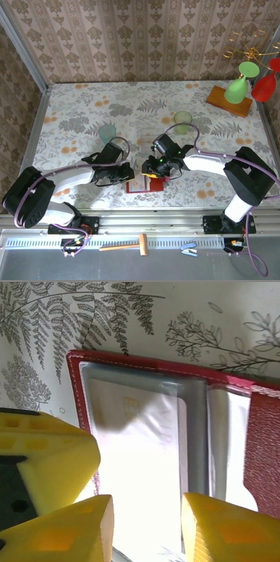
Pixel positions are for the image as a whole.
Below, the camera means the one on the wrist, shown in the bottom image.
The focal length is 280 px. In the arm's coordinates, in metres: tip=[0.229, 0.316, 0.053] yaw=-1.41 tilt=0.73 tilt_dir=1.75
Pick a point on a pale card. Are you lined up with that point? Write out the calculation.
Pale card: at (136, 443)
Spot straight below the gripper: (197, 461)
Error right in the picture ~ -0.032 m
Error up in the picture ~ -0.005 m, after correcting for the viewing angle (in raw pixels, the point is above the landing spot)
Picture right, in the arm's axes = (cos(yaw), sin(yaw)) = (cos(-1.41), sin(-1.41)) = (0.160, -0.987)
Picture up, in the arm's axes = (-sin(yaw), cos(yaw)) = (0.987, 0.160)
Move = error right * picture right + error up * picture up = -0.032 * (0.160, -0.987) + (-0.005) * (0.987, 0.160) = (-0.010, 0.031) m
Goal = tip + move = (0.229, 0.316) + (-0.010, 0.031) = (0.219, 0.347) m
Distance to move = sqrt((-0.010)**2 + 0.031**2) = 0.033 m
Lined up (within 0.02 m)? 0.033 >= 0.02, so no
